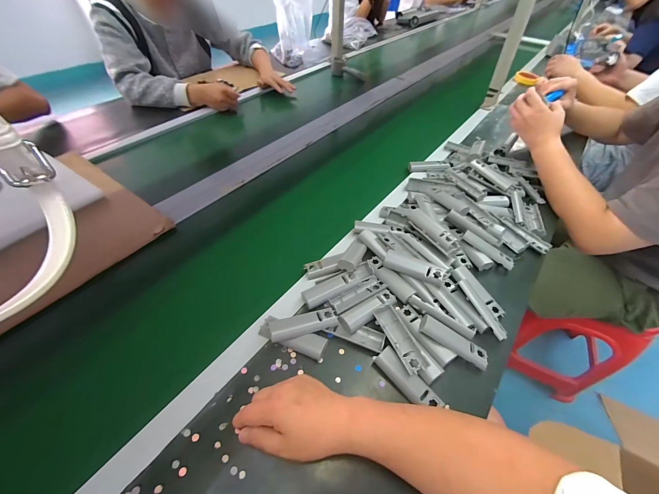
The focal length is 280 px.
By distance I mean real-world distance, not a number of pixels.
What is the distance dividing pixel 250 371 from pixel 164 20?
134.3 centimetres

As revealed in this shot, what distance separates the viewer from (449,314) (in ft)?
1.47

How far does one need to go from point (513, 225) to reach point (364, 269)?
1.187ft

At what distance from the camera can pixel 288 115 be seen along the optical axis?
1248mm

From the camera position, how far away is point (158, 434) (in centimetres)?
34.4

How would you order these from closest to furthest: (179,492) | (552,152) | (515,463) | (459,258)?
(515,463) → (179,492) → (459,258) → (552,152)

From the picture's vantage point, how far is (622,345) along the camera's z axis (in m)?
0.85

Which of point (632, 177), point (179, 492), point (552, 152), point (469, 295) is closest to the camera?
point (179, 492)

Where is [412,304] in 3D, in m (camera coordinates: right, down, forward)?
(0.139, 0.096, 0.467)

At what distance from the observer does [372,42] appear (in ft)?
5.80

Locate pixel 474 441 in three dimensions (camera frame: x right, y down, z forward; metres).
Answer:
(0.153, 0.205, 0.293)

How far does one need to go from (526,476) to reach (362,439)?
163mm

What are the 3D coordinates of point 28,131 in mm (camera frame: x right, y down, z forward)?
(-885, -340, 817)

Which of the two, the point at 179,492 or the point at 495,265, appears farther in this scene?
the point at 495,265

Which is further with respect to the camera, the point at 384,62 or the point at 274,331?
the point at 384,62

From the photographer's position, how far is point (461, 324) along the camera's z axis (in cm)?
42.7

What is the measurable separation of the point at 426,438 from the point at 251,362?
24.6cm

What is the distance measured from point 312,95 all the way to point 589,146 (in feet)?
4.33

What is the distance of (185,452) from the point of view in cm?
33.5

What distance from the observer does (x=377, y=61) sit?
226.9cm

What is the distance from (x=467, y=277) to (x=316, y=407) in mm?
348

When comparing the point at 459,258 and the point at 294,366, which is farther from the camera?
the point at 459,258

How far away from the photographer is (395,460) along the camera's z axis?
293 mm
